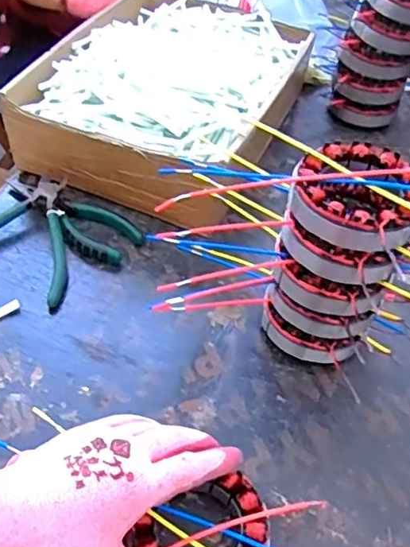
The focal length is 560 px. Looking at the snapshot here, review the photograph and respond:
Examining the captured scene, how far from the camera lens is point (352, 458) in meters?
0.415

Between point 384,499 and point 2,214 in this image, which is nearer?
point 384,499

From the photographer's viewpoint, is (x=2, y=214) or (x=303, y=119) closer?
(x=2, y=214)

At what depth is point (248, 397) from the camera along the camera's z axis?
1.451ft

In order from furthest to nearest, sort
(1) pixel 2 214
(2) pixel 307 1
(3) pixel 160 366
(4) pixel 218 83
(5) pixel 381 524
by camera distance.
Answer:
(2) pixel 307 1 > (4) pixel 218 83 > (1) pixel 2 214 > (3) pixel 160 366 > (5) pixel 381 524

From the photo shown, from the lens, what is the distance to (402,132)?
71.4cm

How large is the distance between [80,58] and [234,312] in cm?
31.8

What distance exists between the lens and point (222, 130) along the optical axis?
554mm

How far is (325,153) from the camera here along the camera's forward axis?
39.4cm

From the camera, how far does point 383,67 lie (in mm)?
645

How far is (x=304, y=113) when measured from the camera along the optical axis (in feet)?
2.390

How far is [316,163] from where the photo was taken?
1.267 feet

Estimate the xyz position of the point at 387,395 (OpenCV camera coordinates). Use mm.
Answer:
(145, 97, 453)

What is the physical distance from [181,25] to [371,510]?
22.31 inches

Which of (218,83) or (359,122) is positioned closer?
(218,83)

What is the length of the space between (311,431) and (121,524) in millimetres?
179

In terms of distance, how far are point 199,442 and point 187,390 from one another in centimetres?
8.5

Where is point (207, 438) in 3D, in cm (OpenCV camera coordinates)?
(0.2, 10.8, 36.7)

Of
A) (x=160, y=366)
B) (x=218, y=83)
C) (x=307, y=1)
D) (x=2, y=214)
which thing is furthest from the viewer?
(x=307, y=1)

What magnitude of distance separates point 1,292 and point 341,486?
0.316m

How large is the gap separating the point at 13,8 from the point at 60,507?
781mm

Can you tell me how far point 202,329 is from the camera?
48.3cm

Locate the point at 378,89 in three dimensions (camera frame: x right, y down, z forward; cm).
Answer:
(20.3, -21.6, 66.9)
